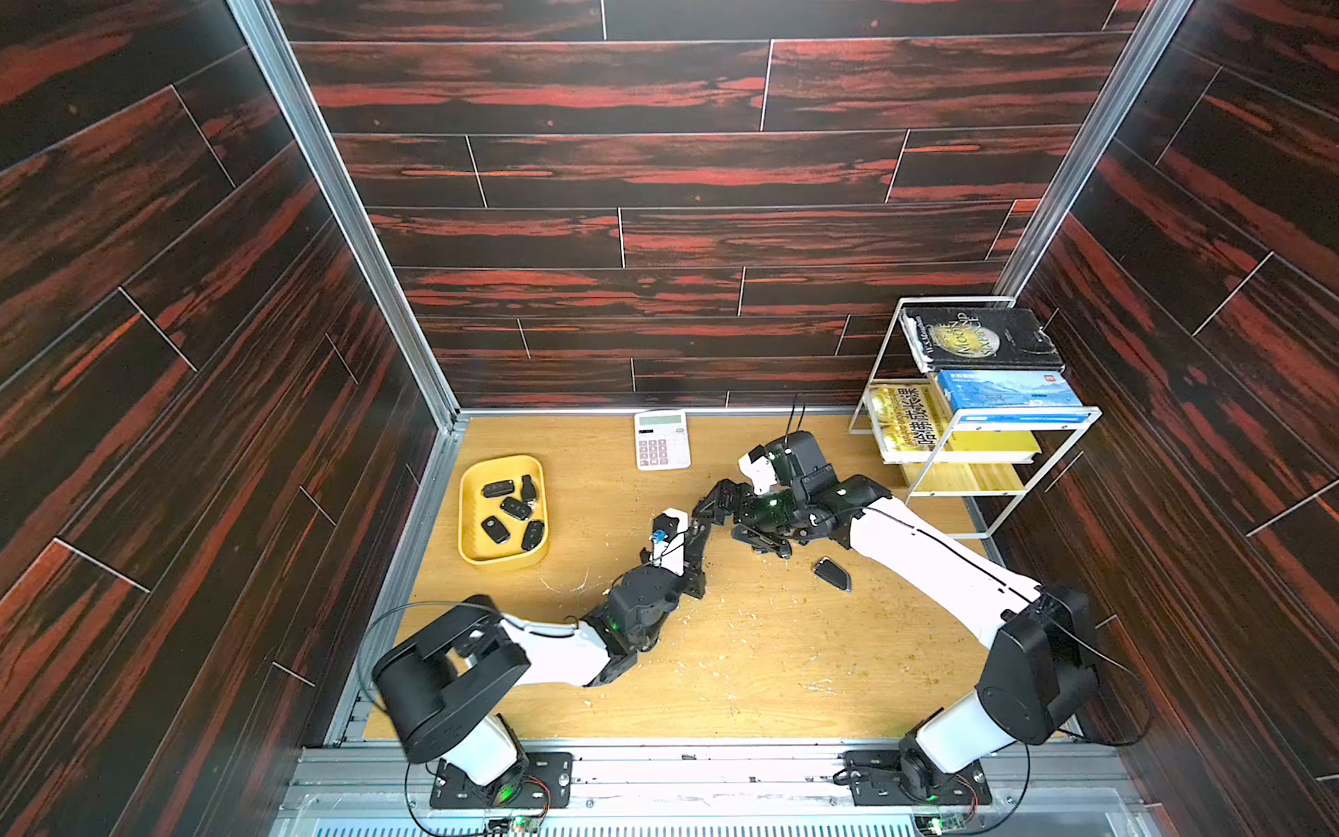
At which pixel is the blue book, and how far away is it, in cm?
(962, 390), 77.9 cm
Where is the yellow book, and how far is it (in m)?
(910, 416), 0.960 m
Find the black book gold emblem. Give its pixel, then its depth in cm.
(943, 337), 85.4 cm
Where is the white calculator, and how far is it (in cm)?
(662, 437), 116.0 cm
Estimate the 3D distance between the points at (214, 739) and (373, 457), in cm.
48.4
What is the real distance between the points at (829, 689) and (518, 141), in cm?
100.5
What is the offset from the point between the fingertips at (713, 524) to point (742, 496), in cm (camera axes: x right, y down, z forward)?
3.4, -5.0, -9.2
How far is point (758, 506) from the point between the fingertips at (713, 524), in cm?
11.8
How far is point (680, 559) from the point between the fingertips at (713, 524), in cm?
11.9
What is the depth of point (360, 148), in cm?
80.7
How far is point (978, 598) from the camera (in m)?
0.470
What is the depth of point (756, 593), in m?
0.945
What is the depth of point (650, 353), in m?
1.123
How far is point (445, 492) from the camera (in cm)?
109.0
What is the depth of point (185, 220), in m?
0.602
